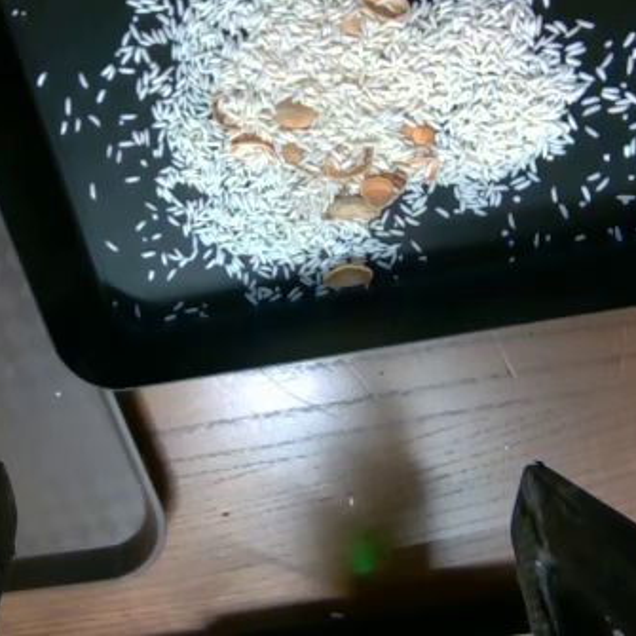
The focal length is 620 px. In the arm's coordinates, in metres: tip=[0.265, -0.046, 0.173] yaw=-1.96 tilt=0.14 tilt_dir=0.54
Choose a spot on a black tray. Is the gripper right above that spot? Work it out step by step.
Black tray: pixel (475, 291)
Where the gripper would land: (305, 229)
Offset right in the picture ≈ 0.073 m
Offset up in the picture ≈ -0.022 m
Picture right, in the arm's axes = (cos(yaw), sin(yaw)) = (cos(-1.96), sin(-1.96)) = (-0.379, -0.925)
Picture up, in the arm's axes = (-sin(yaw), cos(yaw)) = (0.925, -0.379)
Move = offset right × picture right + offset up × picture up = 0.073 × (-0.379, -0.925) + (-0.022) × (0.925, -0.379) = (-0.048, -0.059) m
New position = tip + move = (0.265, -0.046) + (-0.048, -0.059) = (0.217, -0.105) m
Distance to move = √((-0.048)² + (-0.059)²) = 0.076 m
Lined up (within 0.02 m)? 0.076 ≥ 0.02, so no
